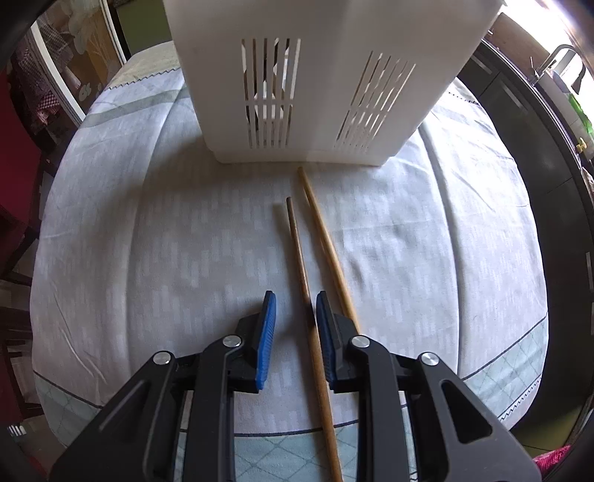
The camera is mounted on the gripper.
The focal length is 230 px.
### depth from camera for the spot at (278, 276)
13.5cm

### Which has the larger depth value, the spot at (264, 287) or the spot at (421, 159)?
the spot at (421, 159)

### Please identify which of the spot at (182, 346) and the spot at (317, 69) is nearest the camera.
the spot at (317, 69)

